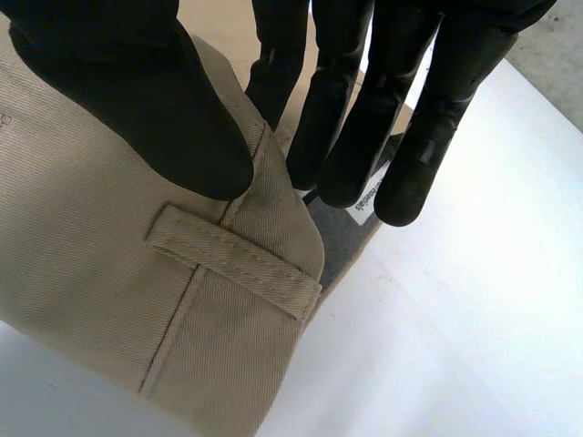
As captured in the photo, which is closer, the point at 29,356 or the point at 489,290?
the point at 29,356

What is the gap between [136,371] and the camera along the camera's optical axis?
0.111 m

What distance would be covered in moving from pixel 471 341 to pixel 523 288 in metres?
0.087

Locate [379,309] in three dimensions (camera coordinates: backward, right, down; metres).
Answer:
(-0.204, 0.052, 0.053)

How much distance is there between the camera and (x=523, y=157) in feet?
1.313

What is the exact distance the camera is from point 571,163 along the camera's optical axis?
0.461m

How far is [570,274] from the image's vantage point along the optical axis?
31.3cm

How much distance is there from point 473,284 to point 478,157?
15.7 cm

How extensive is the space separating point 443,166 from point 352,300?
0.585 ft

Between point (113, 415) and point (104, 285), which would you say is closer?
point (104, 285)

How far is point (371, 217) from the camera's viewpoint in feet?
0.775

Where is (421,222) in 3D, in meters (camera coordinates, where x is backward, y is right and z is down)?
(-0.260, 0.097, 0.005)

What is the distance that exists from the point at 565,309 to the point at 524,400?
0.356ft

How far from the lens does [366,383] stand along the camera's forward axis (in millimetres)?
179

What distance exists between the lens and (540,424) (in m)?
0.212

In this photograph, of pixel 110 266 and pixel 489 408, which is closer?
pixel 110 266

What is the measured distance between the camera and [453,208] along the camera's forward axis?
28.6 centimetres

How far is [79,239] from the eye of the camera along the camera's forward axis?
0.354 feet

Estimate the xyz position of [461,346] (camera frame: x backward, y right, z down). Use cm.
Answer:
(-21.6, 10.5, 8.0)

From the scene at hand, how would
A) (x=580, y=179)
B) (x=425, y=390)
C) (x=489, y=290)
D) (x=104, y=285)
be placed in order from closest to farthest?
(x=104, y=285), (x=425, y=390), (x=489, y=290), (x=580, y=179)

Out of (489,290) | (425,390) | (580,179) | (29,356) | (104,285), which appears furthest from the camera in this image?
(580,179)

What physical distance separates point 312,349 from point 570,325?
23.1 cm

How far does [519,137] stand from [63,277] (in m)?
0.486
